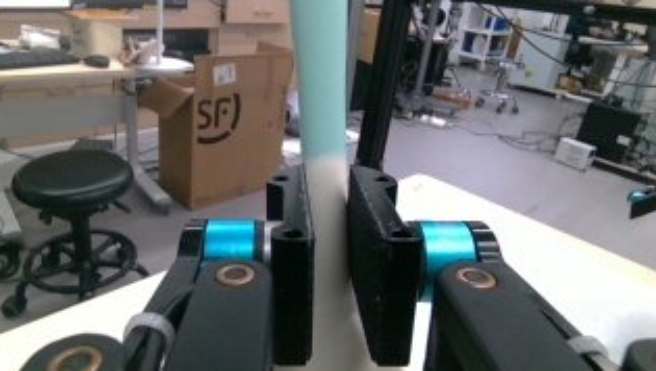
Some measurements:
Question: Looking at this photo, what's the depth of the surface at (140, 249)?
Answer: 1.64 m or so.

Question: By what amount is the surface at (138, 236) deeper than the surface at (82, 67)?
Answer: The surface at (138, 236) is farther by 0.25 m.

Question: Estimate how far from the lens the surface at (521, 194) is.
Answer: The depth is 2.58 m.

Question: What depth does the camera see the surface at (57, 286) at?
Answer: The surface at (57, 286) sits about 1.24 m away.

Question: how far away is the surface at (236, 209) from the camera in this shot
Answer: About 2.02 m.

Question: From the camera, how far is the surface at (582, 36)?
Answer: I'd say 4.19 m.

